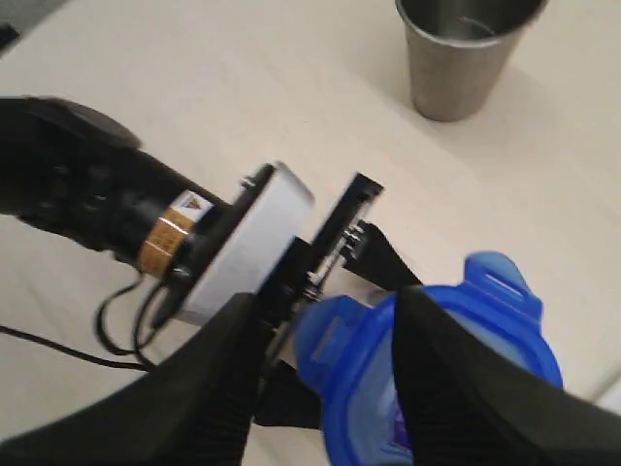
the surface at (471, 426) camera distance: 7 centimeters.
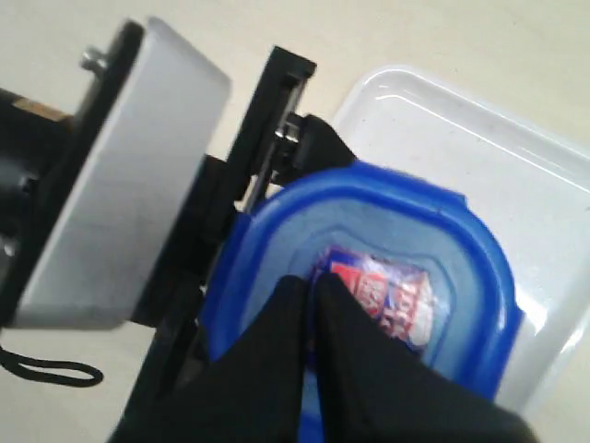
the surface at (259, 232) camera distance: 12 centimeters.
